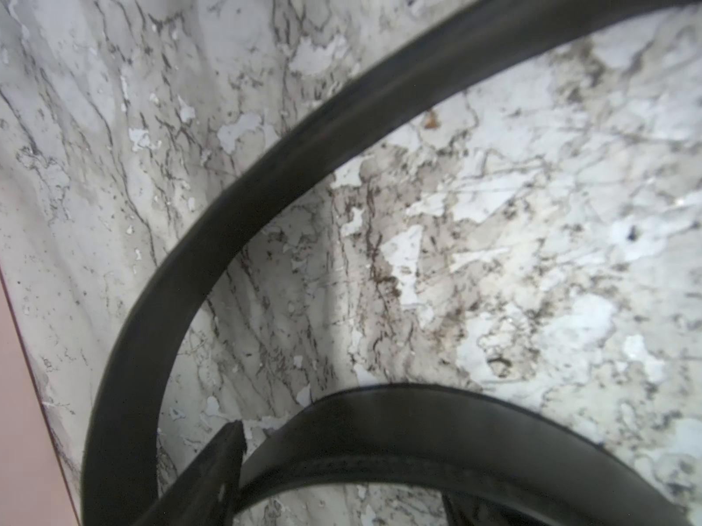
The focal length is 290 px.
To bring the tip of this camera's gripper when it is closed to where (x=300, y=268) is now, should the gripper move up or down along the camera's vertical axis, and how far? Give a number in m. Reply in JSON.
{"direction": "up", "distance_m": 0.050}

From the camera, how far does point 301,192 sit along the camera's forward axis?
9.4 centimetres

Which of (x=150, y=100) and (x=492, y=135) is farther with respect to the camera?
(x=150, y=100)

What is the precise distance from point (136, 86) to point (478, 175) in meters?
0.123

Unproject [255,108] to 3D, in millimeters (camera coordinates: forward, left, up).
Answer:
(95, 31, 47)

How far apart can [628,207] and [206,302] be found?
13.4 cm

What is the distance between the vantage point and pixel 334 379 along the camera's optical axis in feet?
0.346

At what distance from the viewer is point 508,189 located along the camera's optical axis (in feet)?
0.258

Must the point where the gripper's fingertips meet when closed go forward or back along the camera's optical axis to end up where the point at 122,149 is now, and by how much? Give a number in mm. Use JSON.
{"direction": "forward", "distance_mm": 20}

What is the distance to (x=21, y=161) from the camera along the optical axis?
13.4cm

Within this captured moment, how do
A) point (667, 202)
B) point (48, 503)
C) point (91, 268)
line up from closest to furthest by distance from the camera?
point (667, 202), point (91, 268), point (48, 503)

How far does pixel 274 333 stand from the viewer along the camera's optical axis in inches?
4.31

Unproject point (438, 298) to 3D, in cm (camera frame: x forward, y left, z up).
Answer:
(8.9, -2.6, -1.0)

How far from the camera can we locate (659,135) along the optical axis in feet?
0.225

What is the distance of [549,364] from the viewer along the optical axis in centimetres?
8.4

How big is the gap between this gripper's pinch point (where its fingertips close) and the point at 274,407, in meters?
0.034

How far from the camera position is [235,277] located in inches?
4.32

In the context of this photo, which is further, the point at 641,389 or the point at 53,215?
the point at 53,215

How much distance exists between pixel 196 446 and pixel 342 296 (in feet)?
0.355

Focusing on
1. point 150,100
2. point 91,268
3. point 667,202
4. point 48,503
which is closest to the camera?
point 667,202

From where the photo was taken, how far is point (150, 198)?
114 mm

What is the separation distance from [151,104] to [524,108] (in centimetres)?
12.1

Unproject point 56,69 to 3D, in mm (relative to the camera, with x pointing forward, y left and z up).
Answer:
(116, 122, 75)

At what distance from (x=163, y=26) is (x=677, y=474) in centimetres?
19.7

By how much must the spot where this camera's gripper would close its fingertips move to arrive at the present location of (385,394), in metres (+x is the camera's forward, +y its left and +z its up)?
(0.001, -0.016, 0.012)

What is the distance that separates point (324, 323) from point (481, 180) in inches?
2.49

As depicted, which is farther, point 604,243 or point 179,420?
point 179,420
